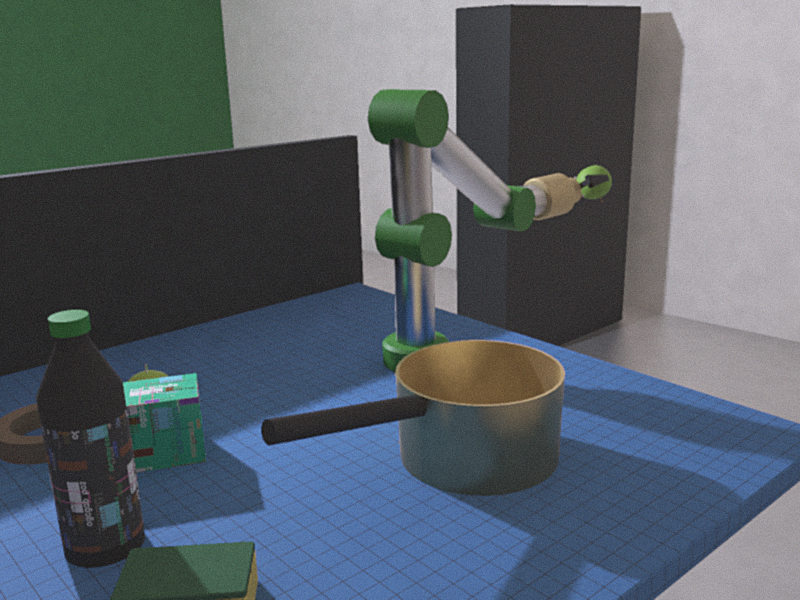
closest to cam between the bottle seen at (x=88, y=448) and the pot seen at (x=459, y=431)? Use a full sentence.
Between the bottle seen at (x=88, y=448) and the pot seen at (x=459, y=431), the one closer to the camera is the bottle.

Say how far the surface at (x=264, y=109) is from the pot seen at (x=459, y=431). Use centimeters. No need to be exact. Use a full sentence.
The pot seen at (x=459, y=431) lies at a distance from the surface at (x=264, y=109) of about 409 cm.

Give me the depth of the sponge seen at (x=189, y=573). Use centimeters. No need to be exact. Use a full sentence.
The camera sees the sponge seen at (x=189, y=573) at a depth of 60 cm.

